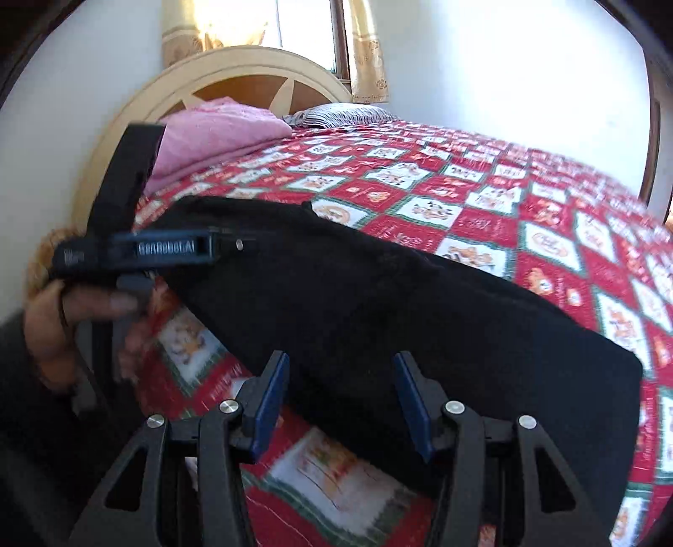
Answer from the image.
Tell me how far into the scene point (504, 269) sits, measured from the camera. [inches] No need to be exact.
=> 8 in
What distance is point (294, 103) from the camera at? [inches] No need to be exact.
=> 48 in
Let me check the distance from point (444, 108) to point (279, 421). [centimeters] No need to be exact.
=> 254 cm
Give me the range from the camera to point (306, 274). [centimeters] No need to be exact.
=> 21 cm
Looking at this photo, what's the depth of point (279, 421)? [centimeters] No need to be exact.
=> 14 cm
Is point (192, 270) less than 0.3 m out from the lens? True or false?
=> true
